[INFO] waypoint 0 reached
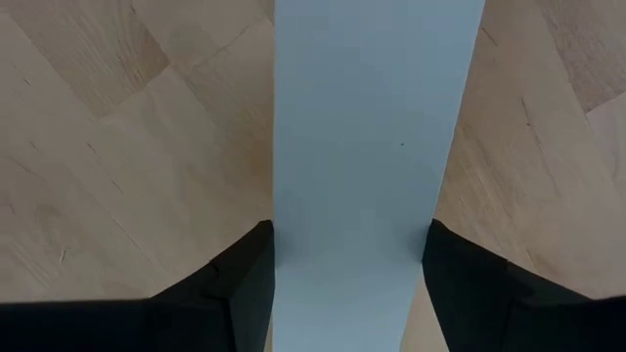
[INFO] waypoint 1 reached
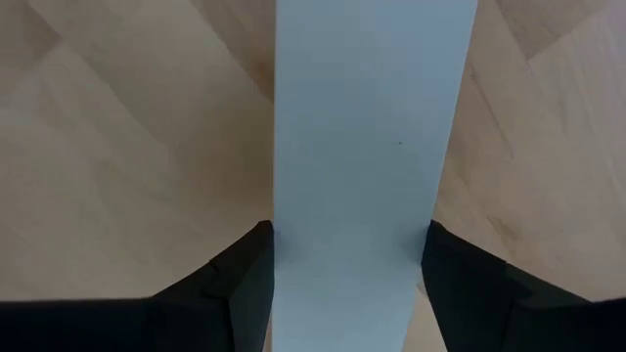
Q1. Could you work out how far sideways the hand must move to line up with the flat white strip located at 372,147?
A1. right 0.5 centimetres

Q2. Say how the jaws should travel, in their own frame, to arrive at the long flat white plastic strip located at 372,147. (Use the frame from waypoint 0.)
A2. right 0.5 centimetres, up 3.3 centimetres, back 1.2 centimetres

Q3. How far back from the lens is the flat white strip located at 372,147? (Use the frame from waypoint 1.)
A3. 8.8 centimetres

